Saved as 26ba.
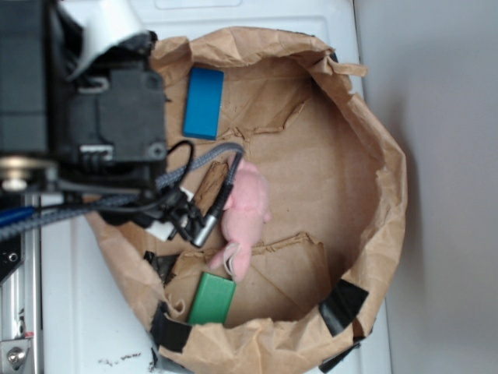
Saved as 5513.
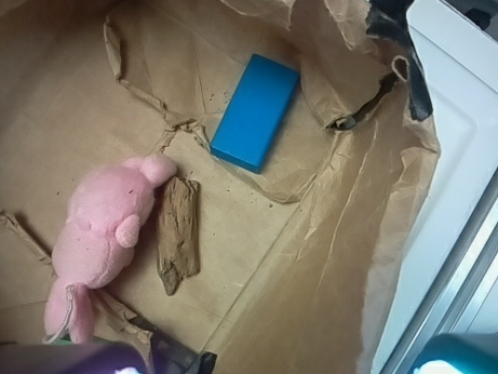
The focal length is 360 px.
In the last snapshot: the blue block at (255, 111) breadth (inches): 1.2
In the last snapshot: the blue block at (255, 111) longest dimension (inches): 2.5
